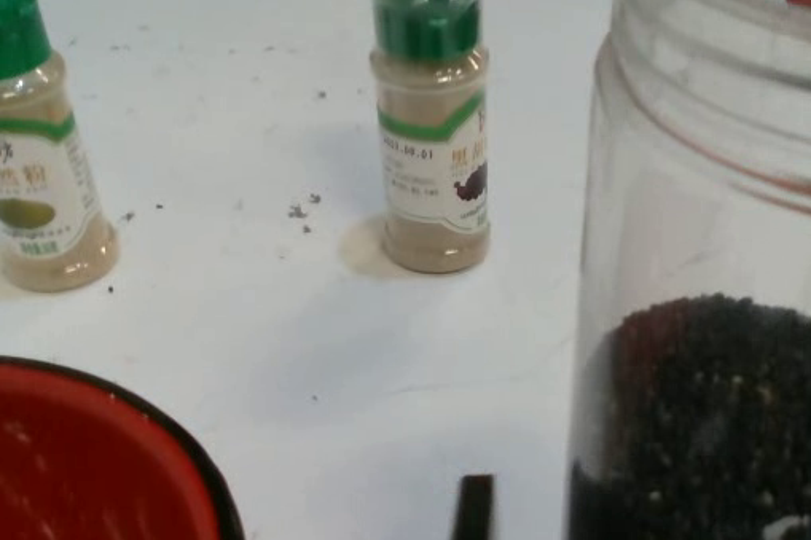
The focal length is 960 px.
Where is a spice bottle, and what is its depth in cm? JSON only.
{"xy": [430, 58], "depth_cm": 29.3}
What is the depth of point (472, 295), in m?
0.34
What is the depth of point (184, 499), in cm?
19.6
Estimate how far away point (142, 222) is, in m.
0.37
